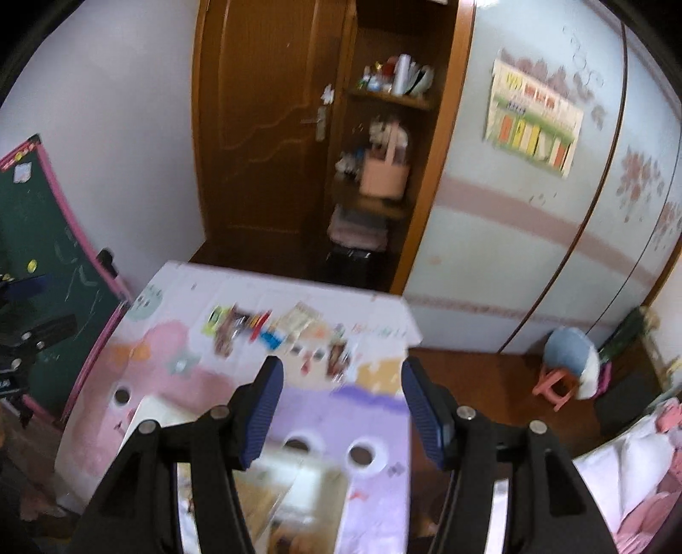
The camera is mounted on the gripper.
[request] Estimate the true distance between point (x=147, y=407) and point (x=445, y=366). Tell me briefly.
[reply] The distance separating point (x=147, y=407) and point (x=445, y=366) is roughly 1.320 metres.
[request] Estimate the distance between the camera and point (x=457, y=422). Use a full sentence.
[reply] From where the picture was taken, point (x=457, y=422) is about 0.071 metres away.
[request] Check whether the distance from the camera to point (x=253, y=264) exceeds 1 metre. Reply YES or NO.
[reply] YES
[request] How much farther from the viewer is point (x=140, y=145) than point (x=147, y=407)? Use a full sentence.
[reply] Measured from the camera, point (x=140, y=145) sits behind point (x=147, y=407) by 0.516 metres.
[request] Is the distance from the camera to point (x=445, y=366) greater than the distance to point (x=330, y=349)? Reply YES or NO.
[reply] YES
[request] What's the length of the vector from point (x=330, y=349) to point (x=457, y=422)? Tell me briefly.
[reply] The straight-line distance between point (x=330, y=349) and point (x=457, y=422) is 0.433 metres.
[request] How far away from the viewer does point (x=212, y=393) sit? Tell me briefly.
[reply] Looking through the camera, point (x=212, y=393) is about 0.390 metres away.
